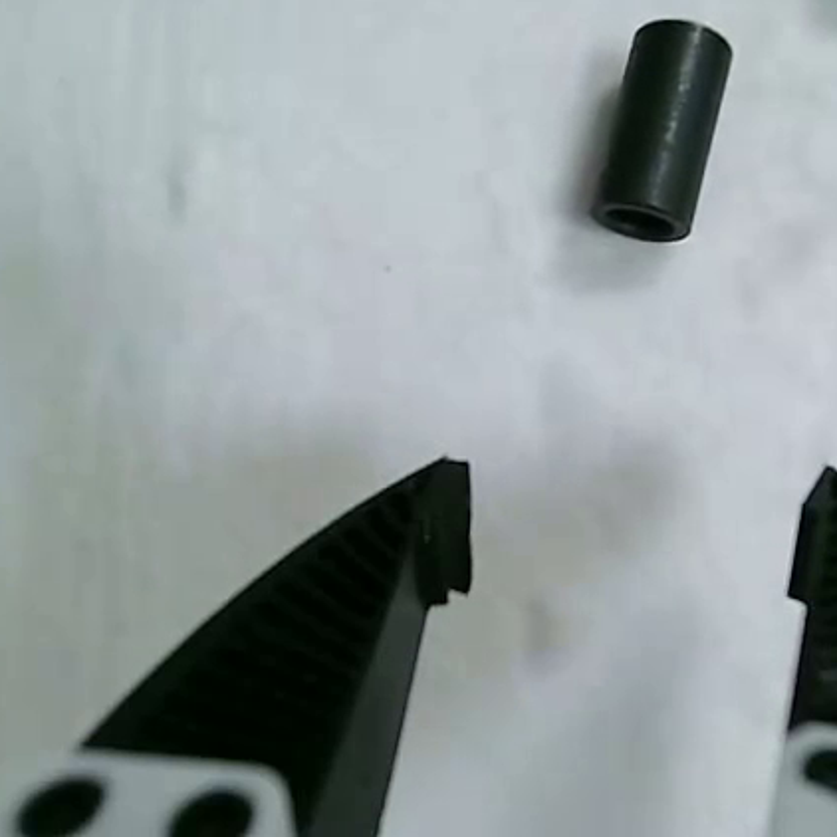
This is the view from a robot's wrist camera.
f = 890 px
How long is the black sleeve @ [663, 127]? Round it. Tell me briefly.
4cm, roughly.
Width across the black sleeve @ [663, 127], please. Round it. Tell me briefly.
I'd say 2cm.
How far from the camera would you say the black sleeve @ [663, 127] is? Round it. Tell me briefly.
It's roughly 15cm from the lens.
